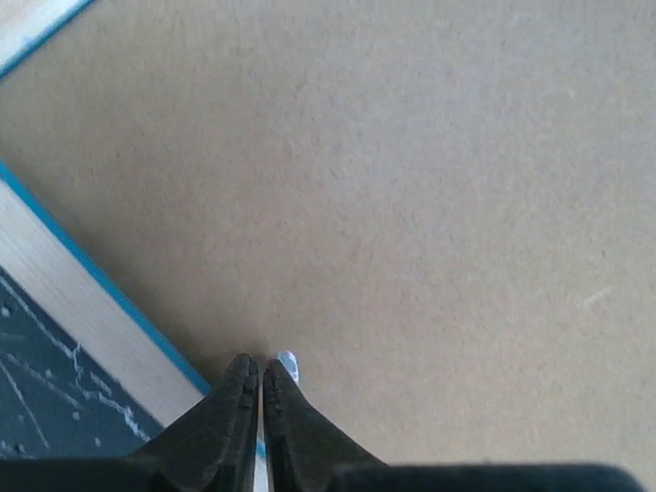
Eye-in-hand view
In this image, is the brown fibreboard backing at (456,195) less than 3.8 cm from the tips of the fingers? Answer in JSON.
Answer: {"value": false}
